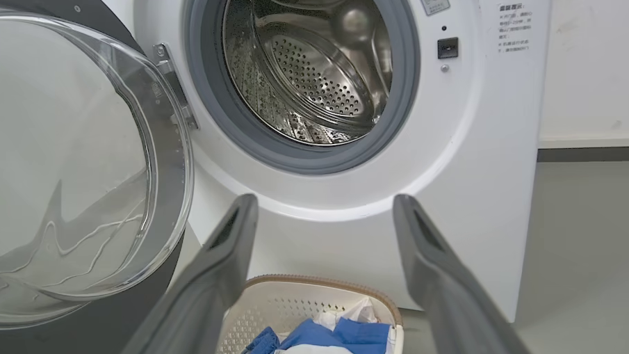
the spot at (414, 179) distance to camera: 491 mm
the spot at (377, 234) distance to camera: 553 mm
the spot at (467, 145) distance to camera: 422 mm
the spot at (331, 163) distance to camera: 531 mm
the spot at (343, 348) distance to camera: 490 mm
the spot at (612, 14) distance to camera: 754 mm
